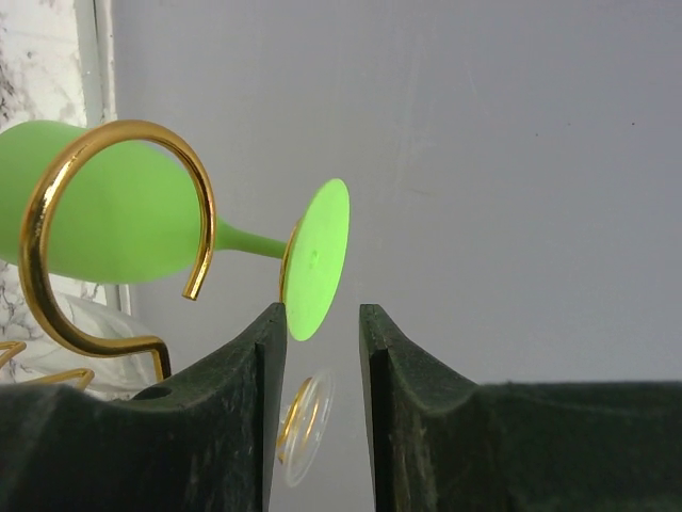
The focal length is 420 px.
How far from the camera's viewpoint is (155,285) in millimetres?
497

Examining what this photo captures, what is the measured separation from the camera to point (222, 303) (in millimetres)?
473

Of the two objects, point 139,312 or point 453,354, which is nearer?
point 453,354

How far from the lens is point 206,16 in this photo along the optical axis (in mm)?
381

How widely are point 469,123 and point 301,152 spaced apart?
15.1cm

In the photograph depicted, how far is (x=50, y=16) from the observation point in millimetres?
352

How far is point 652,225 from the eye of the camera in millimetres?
314

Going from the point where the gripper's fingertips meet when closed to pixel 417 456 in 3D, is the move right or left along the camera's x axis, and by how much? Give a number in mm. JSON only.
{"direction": "right", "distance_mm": 17}

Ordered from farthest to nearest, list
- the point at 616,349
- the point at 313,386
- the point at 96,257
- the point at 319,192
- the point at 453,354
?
the point at 453,354 → the point at 616,349 → the point at 313,386 → the point at 96,257 → the point at 319,192

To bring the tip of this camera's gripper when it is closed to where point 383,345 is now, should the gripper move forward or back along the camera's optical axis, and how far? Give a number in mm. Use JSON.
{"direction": "back", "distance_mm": 49}

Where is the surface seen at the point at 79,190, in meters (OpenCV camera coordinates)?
(-0.119, -0.030, 0.188)

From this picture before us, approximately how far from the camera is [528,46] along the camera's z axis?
0.308m

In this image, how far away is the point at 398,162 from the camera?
1.197 feet

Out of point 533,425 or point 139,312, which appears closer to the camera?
point 533,425

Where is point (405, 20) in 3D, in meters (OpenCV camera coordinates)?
(0.050, -0.188, 0.330)

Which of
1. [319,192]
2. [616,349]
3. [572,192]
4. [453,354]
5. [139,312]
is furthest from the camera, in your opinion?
[139,312]

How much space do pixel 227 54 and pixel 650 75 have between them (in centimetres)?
34.0

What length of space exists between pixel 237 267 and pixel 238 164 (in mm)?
109

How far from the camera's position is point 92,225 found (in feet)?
0.614

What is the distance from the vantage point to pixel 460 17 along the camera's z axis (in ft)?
1.039

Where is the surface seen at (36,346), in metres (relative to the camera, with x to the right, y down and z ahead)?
(-0.297, 0.085, 0.401)

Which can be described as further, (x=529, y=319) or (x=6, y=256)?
(x=529, y=319)

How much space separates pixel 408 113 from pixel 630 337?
0.261 metres

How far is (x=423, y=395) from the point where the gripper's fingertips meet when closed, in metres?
0.082

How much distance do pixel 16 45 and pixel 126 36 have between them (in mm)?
104

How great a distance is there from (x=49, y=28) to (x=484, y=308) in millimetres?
449

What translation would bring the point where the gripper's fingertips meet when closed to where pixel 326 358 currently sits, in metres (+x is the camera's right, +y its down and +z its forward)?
(-0.011, 0.090, 0.302)
